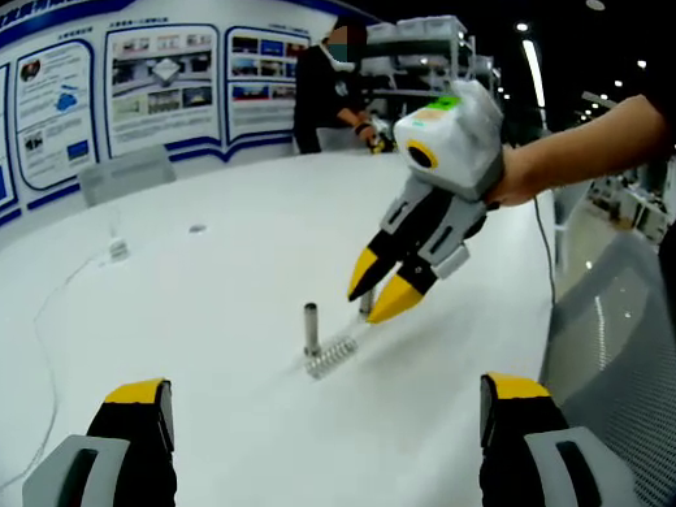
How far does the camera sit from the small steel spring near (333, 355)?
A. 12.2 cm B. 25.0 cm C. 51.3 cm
B
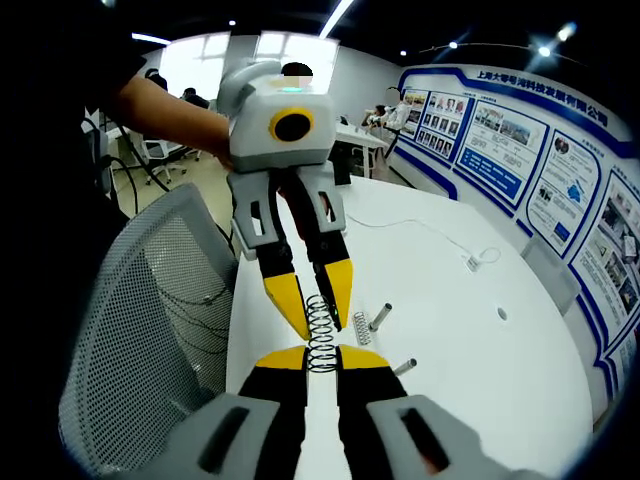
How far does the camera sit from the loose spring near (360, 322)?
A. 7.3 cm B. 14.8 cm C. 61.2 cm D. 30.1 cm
D
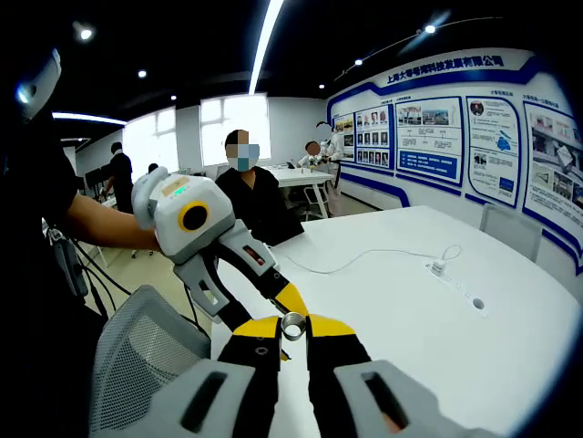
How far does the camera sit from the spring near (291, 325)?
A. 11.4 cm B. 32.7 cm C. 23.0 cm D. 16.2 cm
A
